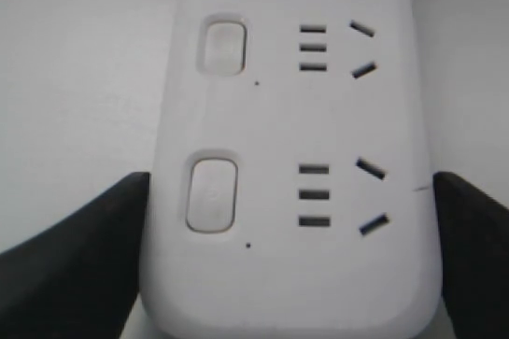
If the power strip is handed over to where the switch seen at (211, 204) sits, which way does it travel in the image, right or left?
left

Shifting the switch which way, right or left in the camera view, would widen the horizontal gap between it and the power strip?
left

